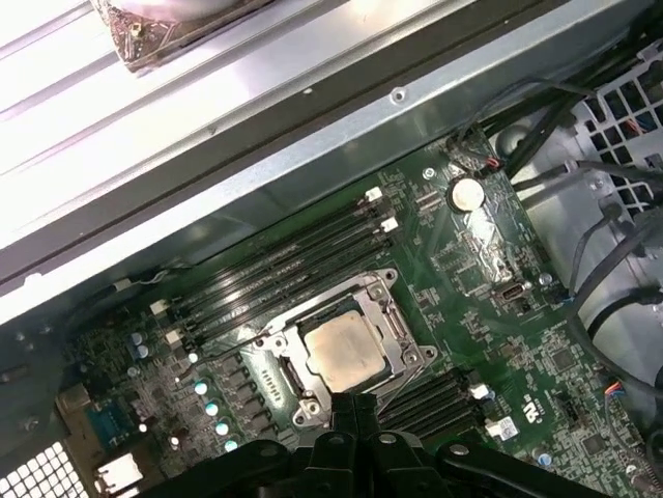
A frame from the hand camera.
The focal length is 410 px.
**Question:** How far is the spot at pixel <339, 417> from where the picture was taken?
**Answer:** 5.3 in

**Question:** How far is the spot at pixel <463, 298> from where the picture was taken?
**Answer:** 10.3 in

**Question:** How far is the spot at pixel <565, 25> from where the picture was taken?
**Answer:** 4.5 in

